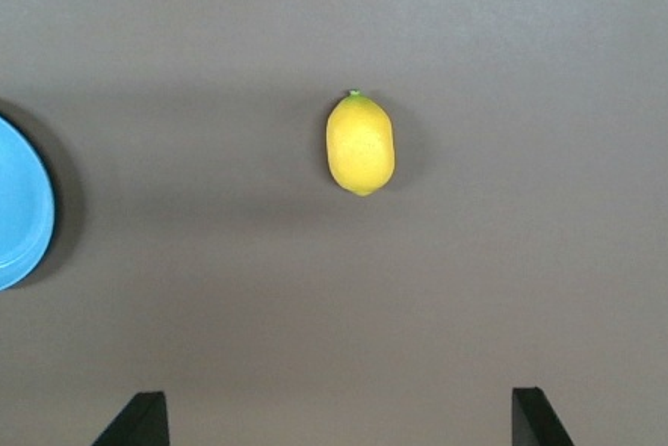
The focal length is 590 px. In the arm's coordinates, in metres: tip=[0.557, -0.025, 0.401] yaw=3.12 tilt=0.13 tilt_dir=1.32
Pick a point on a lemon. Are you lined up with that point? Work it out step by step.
Lemon: pixel (361, 154)
Going straight down, the gripper lands at: (374, 156)
Gap right in the picture ≈ -0.011 m
Gap up in the picture ≈ 0.002 m
Picture right, in the arm's axes = (cos(yaw), sin(yaw)) = (cos(3.12), sin(3.12)) = (-1.000, 0.022)
Picture up, in the arm's axes = (-sin(yaw), cos(yaw)) = (-0.022, -1.000)
Move = gap right × picture right + gap up × picture up = -0.011 × (-1.000, 0.022) + 0.002 × (-0.022, -1.000) = (0.011, -0.002) m
Goal = tip + move = (0.557, -0.025) + (0.011, -0.002) = (0.568, -0.027) m
Distance to move = √(0.011² + (-0.002)²) = 0.011 m
Lined up (within 0.02 m)? 0.011 < 0.02, so yes
